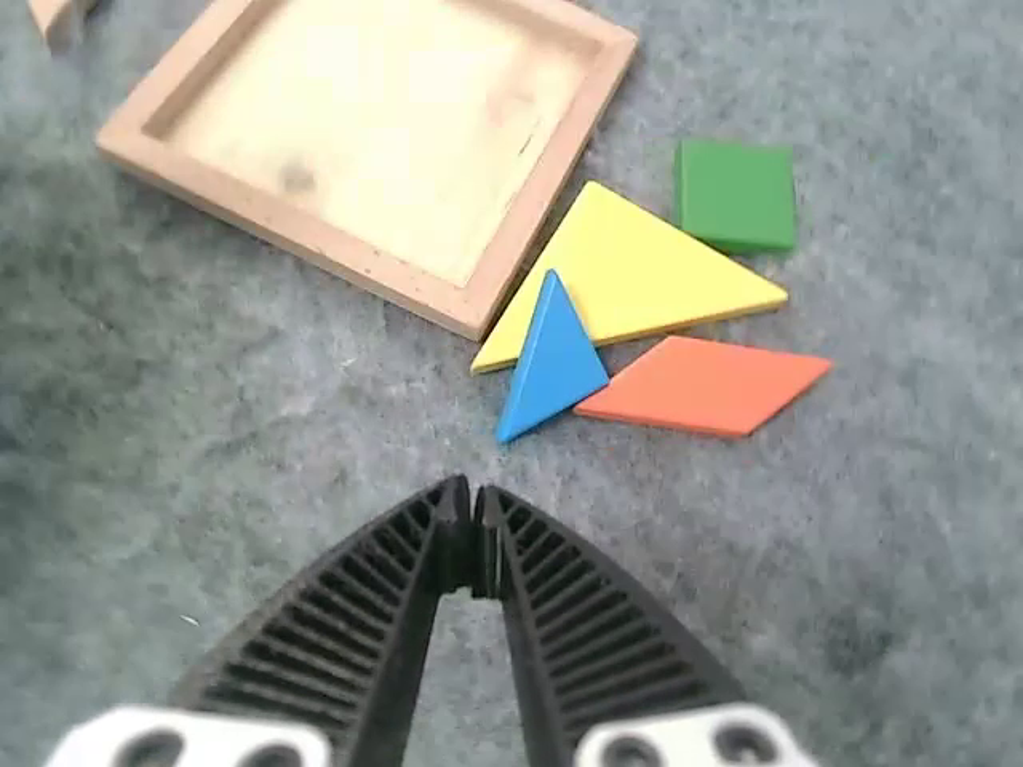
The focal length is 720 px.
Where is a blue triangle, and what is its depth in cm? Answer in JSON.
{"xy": [560, 371], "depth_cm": 19.7}
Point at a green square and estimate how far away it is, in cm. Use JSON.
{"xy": [732, 187], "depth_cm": 22.4}
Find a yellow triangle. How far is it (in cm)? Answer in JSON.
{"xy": [636, 278], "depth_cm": 21.0}
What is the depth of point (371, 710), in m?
0.080
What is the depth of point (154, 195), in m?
0.211
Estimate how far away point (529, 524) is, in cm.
11.7
